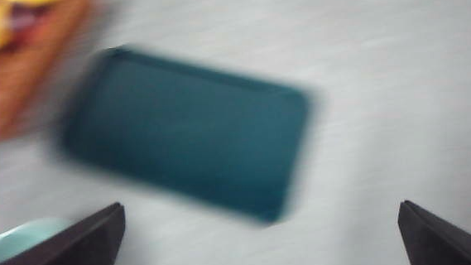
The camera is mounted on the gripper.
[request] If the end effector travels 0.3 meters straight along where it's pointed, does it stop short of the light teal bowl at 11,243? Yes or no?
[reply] No.
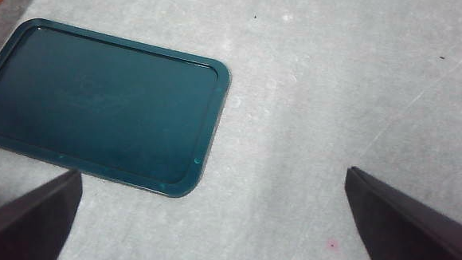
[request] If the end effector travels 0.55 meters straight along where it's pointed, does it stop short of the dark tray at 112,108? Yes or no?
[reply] No.
